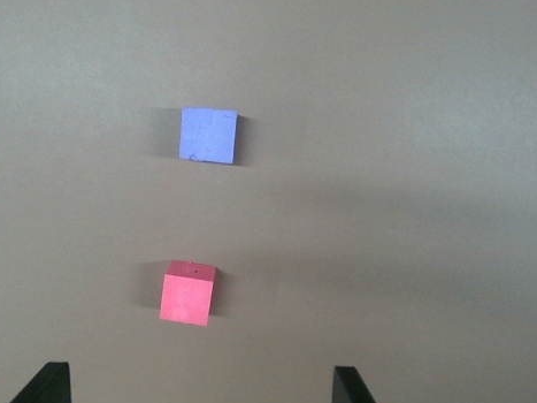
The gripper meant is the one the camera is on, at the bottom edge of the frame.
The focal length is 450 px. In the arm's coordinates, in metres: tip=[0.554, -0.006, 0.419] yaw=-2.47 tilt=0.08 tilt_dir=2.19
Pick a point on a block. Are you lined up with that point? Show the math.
Block: at (189, 280)
Spot straight below the gripper: (223, 217)
Offset right in the picture ≈ -0.043 m
Offset up in the picture ≈ -0.069 m
Picture right, in the arm's axes = (cos(yaw), sin(yaw)) = (cos(-2.47), sin(-2.47)) = (-0.783, -0.622)
Picture up, in the arm's axes = (-sin(yaw), cos(yaw)) = (0.622, -0.783)
Move = offset right · picture right + offset up · picture up = -0.043 · (-0.783, -0.622) + (-0.069) · (0.622, -0.783) = (-0.009, 0.081) m
Goal = tip + move = (0.554, -0.006) + (-0.009, 0.081) = (0.545, 0.075) m
Distance to move = √((-0.009)² + 0.081²) = 0.081 m
Lined up (within 0.02 m)? 0.081 ≥ 0.02, so no
